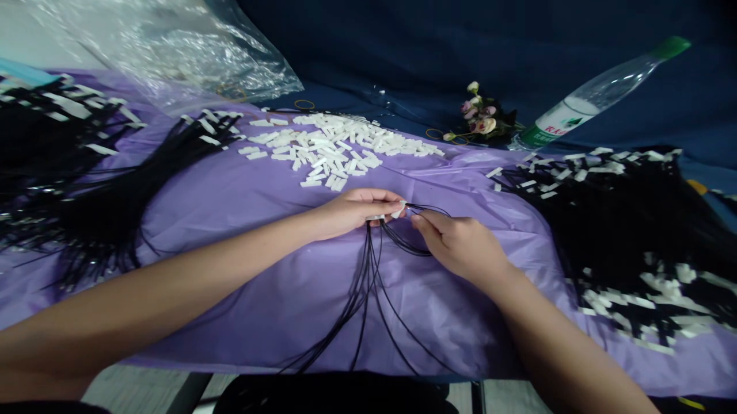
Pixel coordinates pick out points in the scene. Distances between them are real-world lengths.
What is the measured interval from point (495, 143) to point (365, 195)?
0.378 metres

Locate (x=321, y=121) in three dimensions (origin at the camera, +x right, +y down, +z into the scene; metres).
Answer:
(-0.106, -0.217, 0.356)

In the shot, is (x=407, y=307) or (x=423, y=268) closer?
(x=407, y=307)

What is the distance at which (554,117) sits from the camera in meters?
0.324

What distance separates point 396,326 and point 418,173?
282mm

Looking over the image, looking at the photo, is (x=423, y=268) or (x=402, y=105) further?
(x=402, y=105)

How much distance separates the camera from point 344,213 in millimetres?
199

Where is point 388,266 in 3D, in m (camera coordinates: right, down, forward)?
(0.016, 0.101, 0.226)

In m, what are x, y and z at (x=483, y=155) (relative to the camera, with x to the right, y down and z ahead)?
(0.219, -0.135, 0.368)

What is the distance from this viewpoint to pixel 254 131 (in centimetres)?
32.2

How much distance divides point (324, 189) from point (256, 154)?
0.140 metres

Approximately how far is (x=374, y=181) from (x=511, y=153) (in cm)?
31.4

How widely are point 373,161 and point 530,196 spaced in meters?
0.304

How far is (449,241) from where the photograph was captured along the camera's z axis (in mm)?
189

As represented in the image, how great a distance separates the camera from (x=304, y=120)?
0.353 m

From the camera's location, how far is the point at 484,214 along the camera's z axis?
0.980 feet

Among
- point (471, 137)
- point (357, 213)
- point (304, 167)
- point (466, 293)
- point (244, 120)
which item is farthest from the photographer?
point (471, 137)

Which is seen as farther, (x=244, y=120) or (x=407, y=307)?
(x=244, y=120)

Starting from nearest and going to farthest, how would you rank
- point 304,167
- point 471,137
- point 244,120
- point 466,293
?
point 466,293, point 304,167, point 244,120, point 471,137

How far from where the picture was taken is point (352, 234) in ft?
0.807

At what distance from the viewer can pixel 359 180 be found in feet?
1.008

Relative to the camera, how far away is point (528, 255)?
0.264 meters

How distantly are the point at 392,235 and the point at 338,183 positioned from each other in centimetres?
13.8
